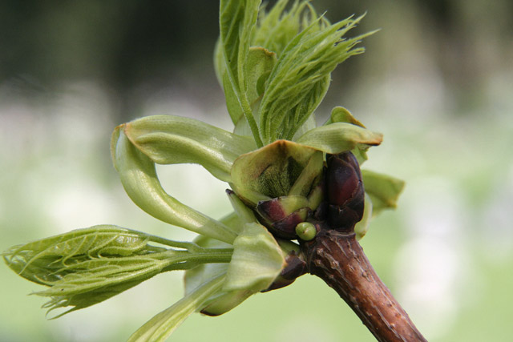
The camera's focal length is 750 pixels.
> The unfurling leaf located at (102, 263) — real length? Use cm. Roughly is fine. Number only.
3
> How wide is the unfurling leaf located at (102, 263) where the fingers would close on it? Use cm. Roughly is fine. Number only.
1
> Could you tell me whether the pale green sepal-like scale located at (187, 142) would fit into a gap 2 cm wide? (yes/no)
Yes
